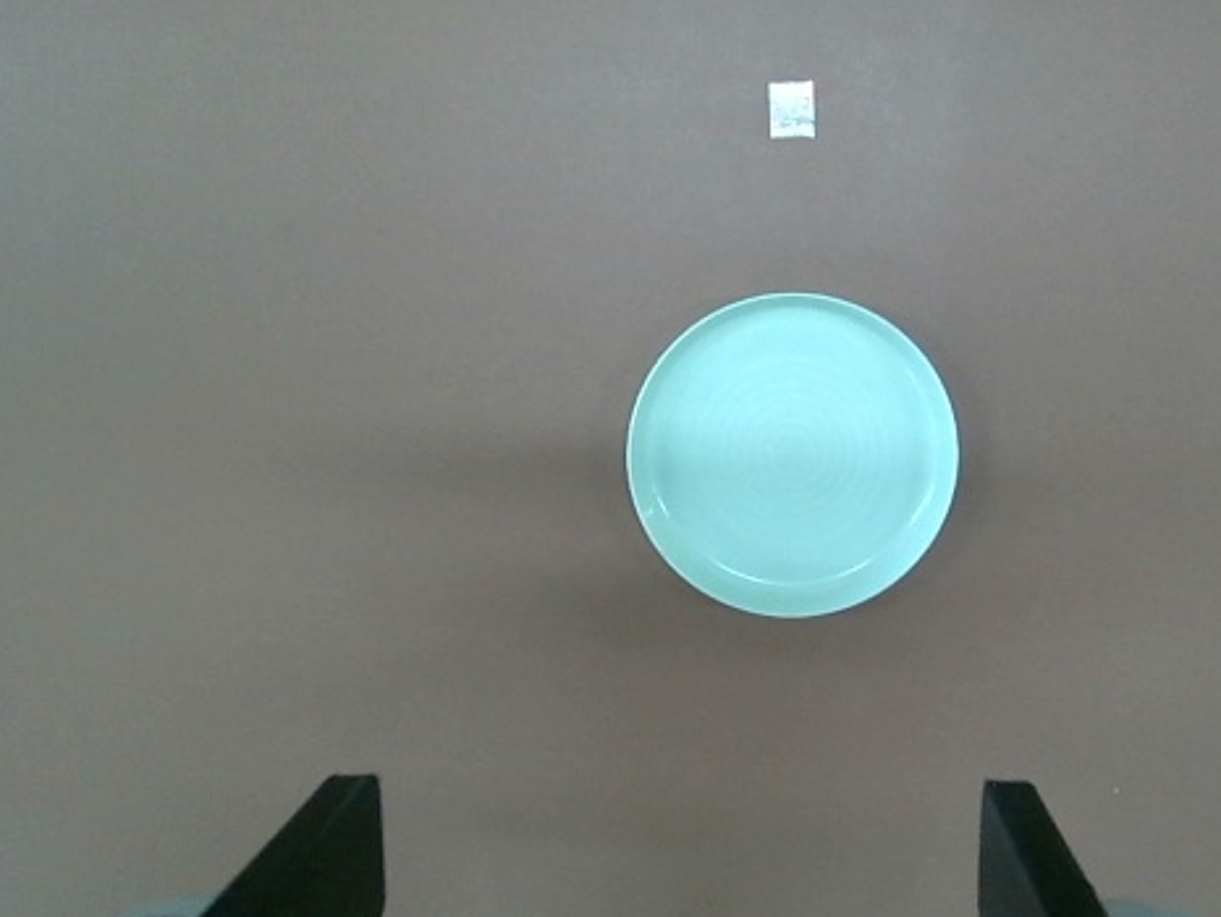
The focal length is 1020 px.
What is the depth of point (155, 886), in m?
0.63
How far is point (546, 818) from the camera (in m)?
0.62
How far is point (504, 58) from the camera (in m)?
0.55
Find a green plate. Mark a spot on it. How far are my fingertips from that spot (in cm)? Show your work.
Where the fingertips would meet: pixel (685, 804), depth ≈ 16.4 cm
Green plate: pixel (789, 446), depth ≈ 58.1 cm
Ahead = object depth − fingertip depth = 58.1 − 16.4 = 41.7 cm
Right of the fingertips ≈ 3.3 cm
Down from the fingertips ≈ -4.7 cm
Straight-line distance = √(ahead² + right² + down²) = √(41.7² + 3.3² + (-4.7)²) = 42.1 cm
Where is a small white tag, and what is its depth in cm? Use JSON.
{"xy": [789, 95], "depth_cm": 54.9}
